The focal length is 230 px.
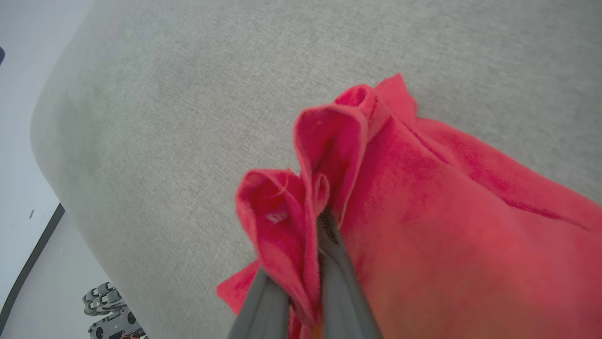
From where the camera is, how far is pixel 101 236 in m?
0.234

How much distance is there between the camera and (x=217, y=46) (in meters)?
0.209

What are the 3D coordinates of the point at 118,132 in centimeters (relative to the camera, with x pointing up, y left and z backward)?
(3.7, 19.0, -23.6)

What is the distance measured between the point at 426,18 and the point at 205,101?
0.178 m

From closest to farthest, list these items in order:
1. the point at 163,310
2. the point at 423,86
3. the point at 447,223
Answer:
the point at 447,223
the point at 423,86
the point at 163,310

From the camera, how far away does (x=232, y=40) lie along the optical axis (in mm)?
204

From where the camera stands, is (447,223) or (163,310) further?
(163,310)

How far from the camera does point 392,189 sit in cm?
11.6

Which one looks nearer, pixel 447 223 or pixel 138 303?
pixel 447 223

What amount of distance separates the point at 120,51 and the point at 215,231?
0.263 m

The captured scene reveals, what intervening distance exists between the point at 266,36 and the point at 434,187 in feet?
0.566

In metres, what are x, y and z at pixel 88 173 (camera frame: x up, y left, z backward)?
(-0.005, 0.240, -0.253)

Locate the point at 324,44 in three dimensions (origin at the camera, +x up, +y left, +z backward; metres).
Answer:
(0.093, -0.018, -0.172)

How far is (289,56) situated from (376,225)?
14.0 centimetres

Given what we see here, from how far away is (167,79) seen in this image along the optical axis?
0.726ft

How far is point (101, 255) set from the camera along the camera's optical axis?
0.231 meters

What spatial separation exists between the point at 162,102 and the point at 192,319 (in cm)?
18.9

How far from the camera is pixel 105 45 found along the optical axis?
0.291 m

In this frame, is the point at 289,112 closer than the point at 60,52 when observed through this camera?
Yes

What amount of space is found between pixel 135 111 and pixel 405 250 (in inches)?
10.48

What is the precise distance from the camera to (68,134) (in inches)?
11.13

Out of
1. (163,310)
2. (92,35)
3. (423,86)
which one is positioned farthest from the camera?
(92,35)

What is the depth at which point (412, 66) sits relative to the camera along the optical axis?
147mm
